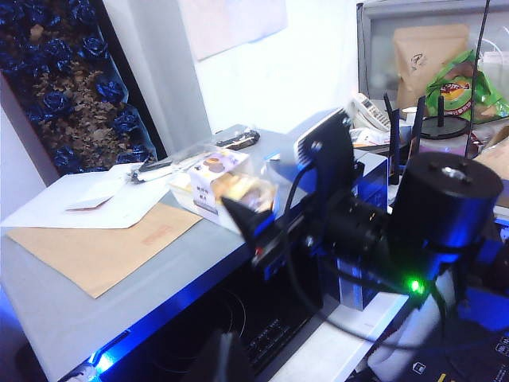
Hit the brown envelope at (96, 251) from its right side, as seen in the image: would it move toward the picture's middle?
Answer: no
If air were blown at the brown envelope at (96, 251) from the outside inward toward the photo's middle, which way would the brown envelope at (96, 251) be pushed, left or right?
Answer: right
